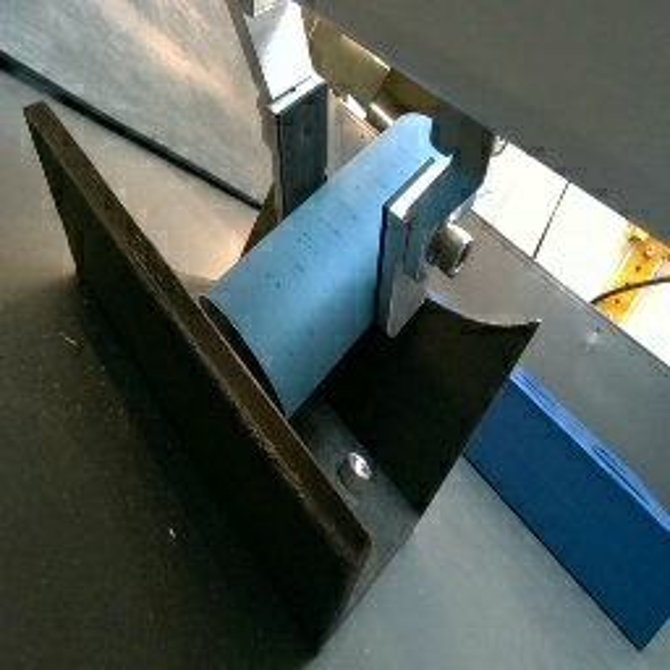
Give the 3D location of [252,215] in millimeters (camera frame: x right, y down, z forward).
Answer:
(-72, -86, 395)

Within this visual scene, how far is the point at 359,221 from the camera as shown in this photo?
0.132m

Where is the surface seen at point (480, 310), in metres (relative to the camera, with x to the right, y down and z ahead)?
(0.207, -0.025, 0.554)

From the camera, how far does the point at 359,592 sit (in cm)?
10.3

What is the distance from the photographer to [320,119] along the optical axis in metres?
0.135

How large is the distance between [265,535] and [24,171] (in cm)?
15.9

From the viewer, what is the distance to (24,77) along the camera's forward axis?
244mm

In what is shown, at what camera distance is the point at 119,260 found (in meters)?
0.089

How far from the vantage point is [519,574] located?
0.193 m

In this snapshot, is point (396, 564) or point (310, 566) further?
point (396, 564)

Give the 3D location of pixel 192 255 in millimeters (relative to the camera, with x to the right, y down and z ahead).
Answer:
(-72, -32, 217)

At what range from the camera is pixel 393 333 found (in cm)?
13.5

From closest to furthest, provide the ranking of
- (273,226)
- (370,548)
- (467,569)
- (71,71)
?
(370,548) < (467,569) < (273,226) < (71,71)

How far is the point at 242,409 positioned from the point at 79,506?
4.0 centimetres

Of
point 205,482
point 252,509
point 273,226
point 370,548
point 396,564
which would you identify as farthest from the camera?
point 273,226

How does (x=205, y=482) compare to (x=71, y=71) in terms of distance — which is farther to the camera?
(x=71, y=71)

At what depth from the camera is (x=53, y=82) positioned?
253 mm

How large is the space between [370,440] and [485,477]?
0.465ft

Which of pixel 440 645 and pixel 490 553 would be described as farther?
pixel 490 553

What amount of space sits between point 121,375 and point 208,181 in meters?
0.289

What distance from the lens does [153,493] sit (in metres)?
0.093

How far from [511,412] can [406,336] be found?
5.54 inches

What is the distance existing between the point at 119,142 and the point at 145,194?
70mm
